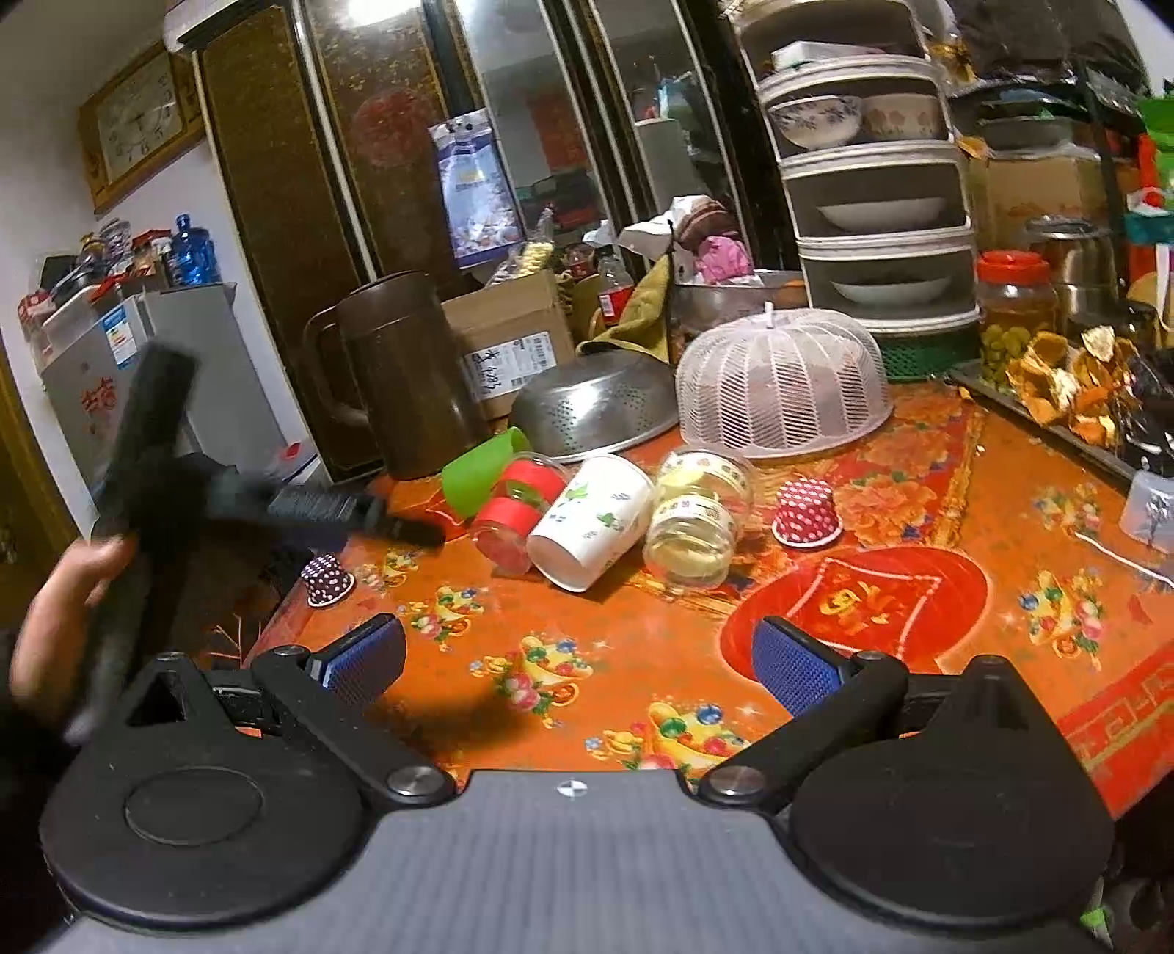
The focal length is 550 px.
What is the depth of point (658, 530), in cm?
33.1
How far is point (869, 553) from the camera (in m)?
0.322
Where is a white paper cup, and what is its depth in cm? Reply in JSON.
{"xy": [591, 522], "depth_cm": 35.6}
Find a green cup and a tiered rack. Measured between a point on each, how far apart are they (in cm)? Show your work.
Green cup: pixel (481, 470), depth ≈ 49.5 cm
Tiered rack: pixel (874, 199), depth ≈ 48.2 cm
Difference in the image plane ≈ 52.0 cm
Depth difference = 49.5 - 48.2 = 1.3 cm
Distance = sqrt(difference in the image plane^2 + depth difference^2) = sqrt(52.0^2 + 1.3^2) = 52.0 cm
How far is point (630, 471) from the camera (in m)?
0.379
